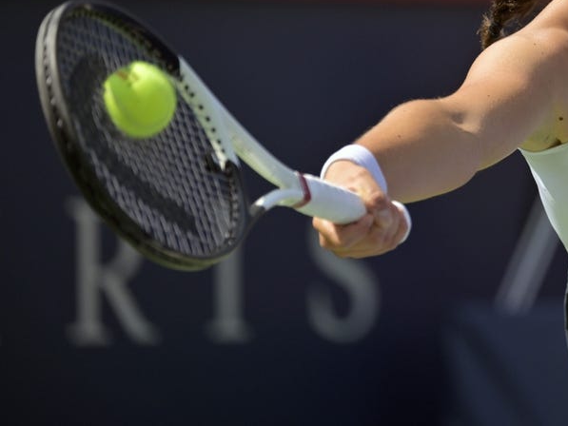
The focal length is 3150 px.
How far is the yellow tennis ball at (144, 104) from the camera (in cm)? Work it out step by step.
Edge pixels: (139, 60), (139, 139)
True span ≈ 12.5 cm
Span in pixels = 139 - 60 = 79 px
Depth = focal length · true span / span in pixels = 3150 · 12.5 / 79 = 498.4 cm
